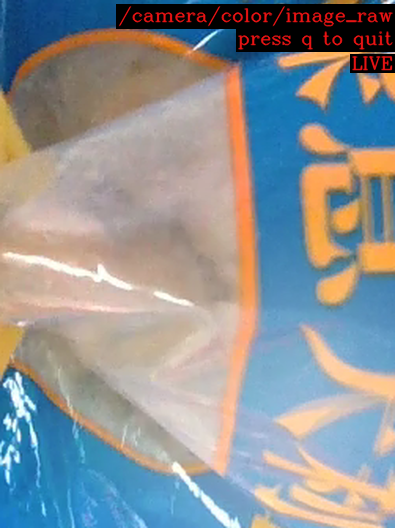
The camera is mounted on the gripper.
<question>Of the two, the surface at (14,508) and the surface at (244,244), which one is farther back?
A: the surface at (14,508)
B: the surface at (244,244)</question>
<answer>A</answer>
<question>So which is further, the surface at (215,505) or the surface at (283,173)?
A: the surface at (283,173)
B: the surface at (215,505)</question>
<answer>B</answer>
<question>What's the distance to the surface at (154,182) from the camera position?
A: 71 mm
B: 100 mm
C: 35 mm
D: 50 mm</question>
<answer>A</answer>
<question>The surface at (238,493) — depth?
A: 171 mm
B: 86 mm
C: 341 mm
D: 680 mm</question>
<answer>B</answer>
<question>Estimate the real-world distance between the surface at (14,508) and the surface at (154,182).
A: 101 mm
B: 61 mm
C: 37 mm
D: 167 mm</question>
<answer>B</answer>
